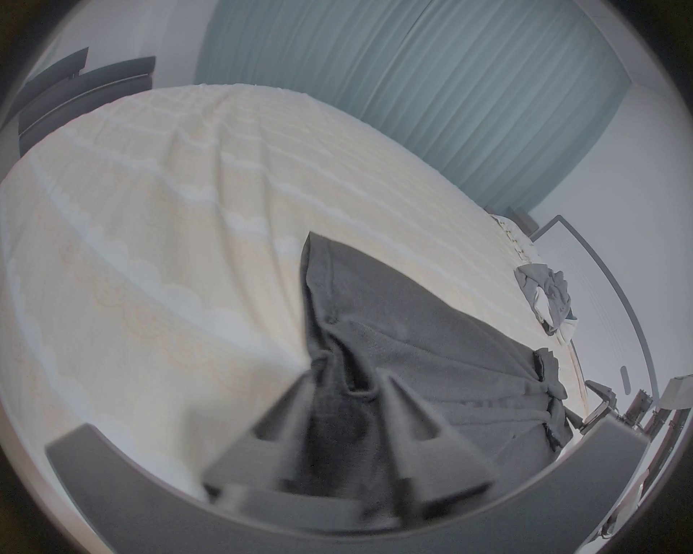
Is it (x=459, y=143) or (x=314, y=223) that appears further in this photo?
(x=459, y=143)

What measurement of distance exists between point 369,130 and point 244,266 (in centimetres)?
93.5

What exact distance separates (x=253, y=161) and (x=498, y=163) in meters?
1.772

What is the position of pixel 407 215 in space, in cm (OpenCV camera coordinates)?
(9.5, -9.6, 27.3)

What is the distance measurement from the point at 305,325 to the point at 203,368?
0.190ft

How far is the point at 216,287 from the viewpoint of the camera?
9.1 centimetres

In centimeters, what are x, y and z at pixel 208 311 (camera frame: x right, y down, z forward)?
(-7.1, 1.8, 8.2)

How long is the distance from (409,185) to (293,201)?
13.15 inches

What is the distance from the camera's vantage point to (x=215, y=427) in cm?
5.7

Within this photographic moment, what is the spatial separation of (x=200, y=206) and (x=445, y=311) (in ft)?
0.761

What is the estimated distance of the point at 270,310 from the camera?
0.100 meters

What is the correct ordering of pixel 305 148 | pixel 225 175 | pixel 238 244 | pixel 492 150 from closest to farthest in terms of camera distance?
pixel 238 244 < pixel 225 175 < pixel 305 148 < pixel 492 150

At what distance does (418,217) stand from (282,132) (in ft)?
0.897

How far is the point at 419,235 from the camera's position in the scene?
9.91 inches

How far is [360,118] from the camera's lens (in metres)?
1.110

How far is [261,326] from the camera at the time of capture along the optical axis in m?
0.093

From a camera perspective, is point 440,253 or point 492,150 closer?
point 440,253

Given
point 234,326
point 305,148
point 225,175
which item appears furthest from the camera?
point 305,148

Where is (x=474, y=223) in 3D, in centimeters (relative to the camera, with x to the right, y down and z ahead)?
(45.2, -18.9, 56.4)

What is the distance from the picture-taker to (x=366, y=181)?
277 millimetres

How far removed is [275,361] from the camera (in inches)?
3.40

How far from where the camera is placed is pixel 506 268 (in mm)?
464

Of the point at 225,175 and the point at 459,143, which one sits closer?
the point at 225,175
